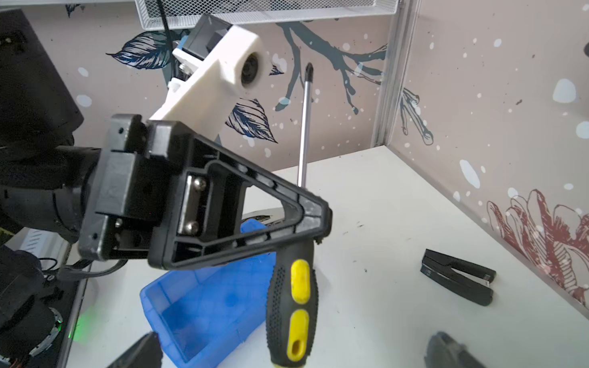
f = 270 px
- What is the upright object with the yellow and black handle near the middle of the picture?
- It is a screwdriver.
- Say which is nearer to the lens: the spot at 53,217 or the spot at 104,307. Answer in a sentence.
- The spot at 53,217 is closest.
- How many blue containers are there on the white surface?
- One
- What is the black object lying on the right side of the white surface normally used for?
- Fastening papers together
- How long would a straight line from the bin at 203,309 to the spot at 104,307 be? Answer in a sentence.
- I'd say 15.8cm.
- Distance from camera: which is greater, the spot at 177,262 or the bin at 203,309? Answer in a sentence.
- The bin at 203,309 is further.
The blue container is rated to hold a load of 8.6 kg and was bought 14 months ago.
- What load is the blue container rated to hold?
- The blue container is rated to hold 8.6 kg.
